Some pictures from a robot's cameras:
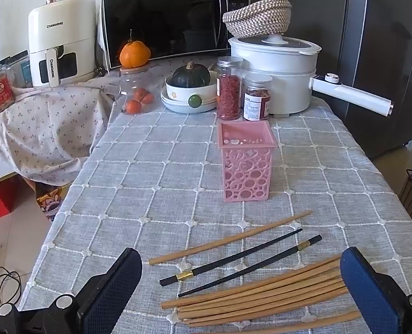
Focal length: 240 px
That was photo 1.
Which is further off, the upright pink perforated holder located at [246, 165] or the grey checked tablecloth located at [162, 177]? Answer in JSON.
{"result": "grey checked tablecloth"}
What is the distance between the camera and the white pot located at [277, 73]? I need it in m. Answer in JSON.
{"result_m": 0.505}
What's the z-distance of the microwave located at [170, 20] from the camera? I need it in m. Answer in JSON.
{"result_m": 0.626}
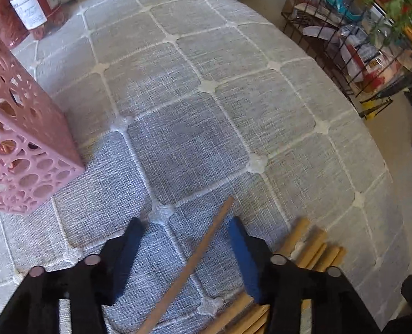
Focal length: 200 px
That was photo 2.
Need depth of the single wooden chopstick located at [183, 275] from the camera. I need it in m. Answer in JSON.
{"result_m": 0.111}
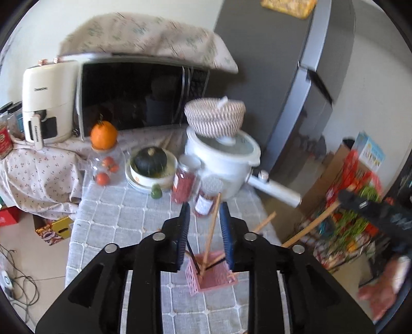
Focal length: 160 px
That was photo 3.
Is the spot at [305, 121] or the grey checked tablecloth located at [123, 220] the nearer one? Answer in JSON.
{"result": "grey checked tablecloth located at [123, 220]"}
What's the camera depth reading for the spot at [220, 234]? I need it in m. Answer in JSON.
{"result_m": 0.419}
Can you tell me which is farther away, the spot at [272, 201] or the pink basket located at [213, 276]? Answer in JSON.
{"result": "spot at [272, 201]"}
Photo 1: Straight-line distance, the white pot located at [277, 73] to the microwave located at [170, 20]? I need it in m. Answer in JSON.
{"result_m": 0.372}
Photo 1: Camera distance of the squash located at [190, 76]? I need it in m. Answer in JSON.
{"result_m": 0.591}
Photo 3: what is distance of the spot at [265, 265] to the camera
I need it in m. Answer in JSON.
{"result_m": 0.057}
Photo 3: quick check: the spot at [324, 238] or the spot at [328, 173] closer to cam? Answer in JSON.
{"result": "spot at [324, 238]"}
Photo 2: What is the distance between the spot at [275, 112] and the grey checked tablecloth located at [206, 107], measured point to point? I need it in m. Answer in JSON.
{"result_m": 0.055}
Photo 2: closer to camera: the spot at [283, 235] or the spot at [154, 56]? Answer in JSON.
{"result": "spot at [283, 235]"}
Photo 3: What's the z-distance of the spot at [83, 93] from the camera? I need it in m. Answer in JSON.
{"result_m": 0.315}
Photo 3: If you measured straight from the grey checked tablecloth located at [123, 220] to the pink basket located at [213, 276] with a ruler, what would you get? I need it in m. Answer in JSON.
{"result_m": 0.267}
